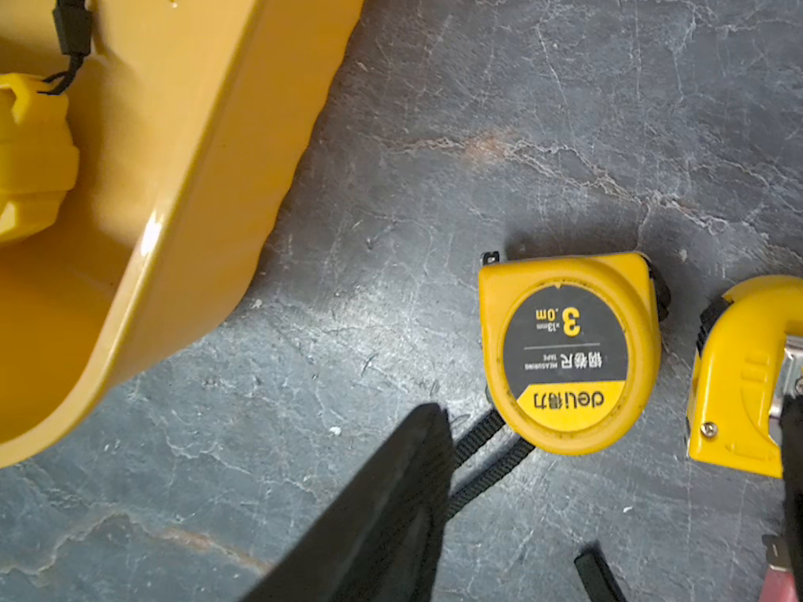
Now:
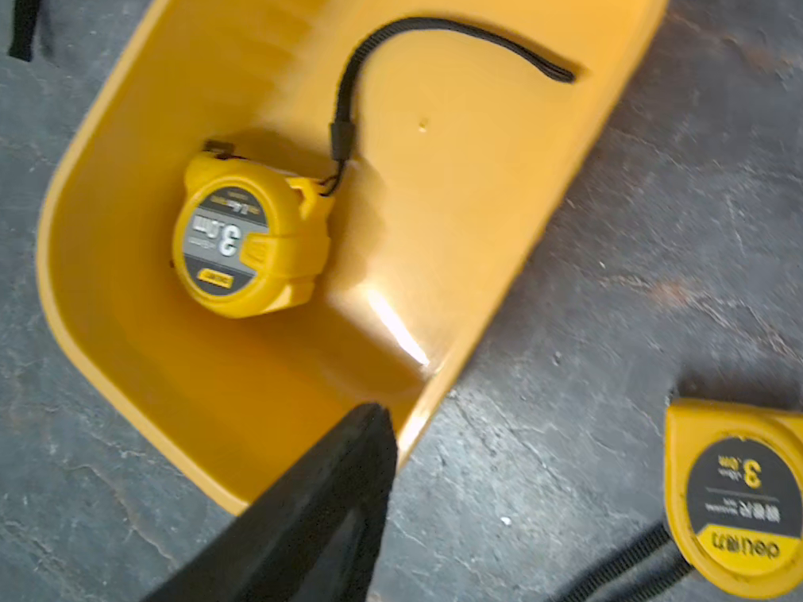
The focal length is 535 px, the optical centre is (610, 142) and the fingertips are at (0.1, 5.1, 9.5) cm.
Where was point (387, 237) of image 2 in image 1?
[150, 139]
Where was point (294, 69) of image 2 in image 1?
out of view
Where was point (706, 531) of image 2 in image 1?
[527, 393]
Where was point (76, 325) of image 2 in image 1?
out of view
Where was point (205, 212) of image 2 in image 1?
out of view
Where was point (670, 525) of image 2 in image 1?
[492, 395]
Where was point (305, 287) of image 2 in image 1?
[44, 206]
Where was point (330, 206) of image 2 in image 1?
[63, 108]
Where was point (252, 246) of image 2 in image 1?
out of view
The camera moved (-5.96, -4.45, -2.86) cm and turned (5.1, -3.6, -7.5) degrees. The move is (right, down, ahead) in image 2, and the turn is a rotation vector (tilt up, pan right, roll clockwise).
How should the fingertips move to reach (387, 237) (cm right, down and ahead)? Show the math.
Match in image 1: (150, 139)
Lens distortion: small
Corrected for the turn = (150, 139) rotated by (-5.1, 3.6, 7.5) degrees = (207, 131)
Disparity in x = 207 − 387 = -180 px
Pixels from centre = 207 − 610 = -403 px
Depth = (focal length × move right − pixels from centre × move ahead) / disparity = (535 × (-5.96) − (-403) × (-2.86)) / (-180) = (-3188.6 − 1152.58) / (-180) = -4341.18 / (-180) = 24.1 cm
Right of the camera ≈ -10.1 cm
Down from the camera ≈ 4.0 cm
From the fingertips = (right, down, depth) − fingertips = (-10.1, 4.0, 24.1) − (0.1, 5.1, 9.5) = (-10.2, -1.1, 14.6) cm
Between the fingers? no
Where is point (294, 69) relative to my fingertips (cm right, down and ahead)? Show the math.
Match in image 1: out of view, so can't triangulate
Depth ≈ 25.3 cm
Right of the camera ≈ -15.0 cm
Down from the camera ≈ -3.2 cm
From the fingertips = (right, down, depth) − fingertips = (-15.0, -3.2, 25.3) − (0.1, 5.1, 9.5) = (-15.1, -8.3, 15.8) cm
Between the fingers? no
